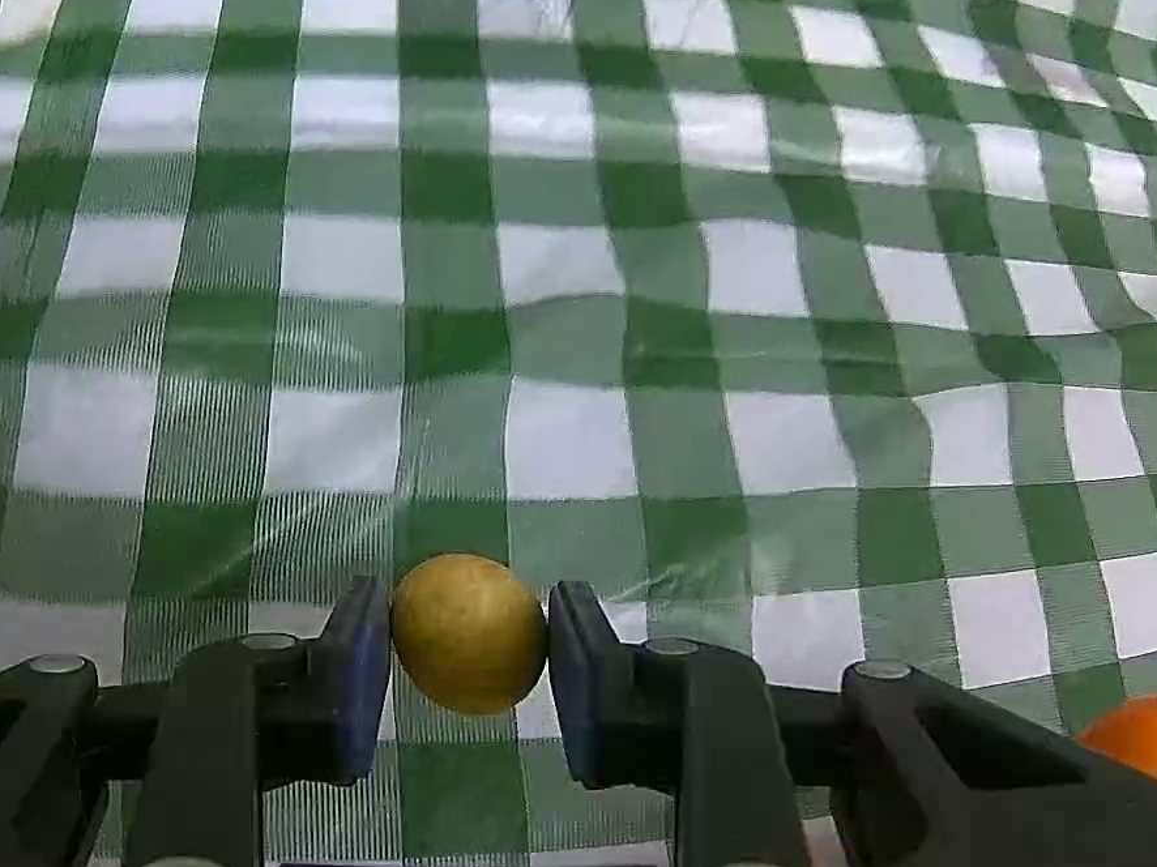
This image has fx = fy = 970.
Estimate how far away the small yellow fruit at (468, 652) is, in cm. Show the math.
True span ≈ 2.4 cm
Edges: (468, 554), (468, 713)
Span in the image = 713 - 554 = 159 px
Depth = focal length · true span / span in the image = 970 · 2.4 / 159 = 14.6 cm
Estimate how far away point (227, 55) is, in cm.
30.0
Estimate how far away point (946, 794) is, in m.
0.07
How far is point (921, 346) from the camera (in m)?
0.28
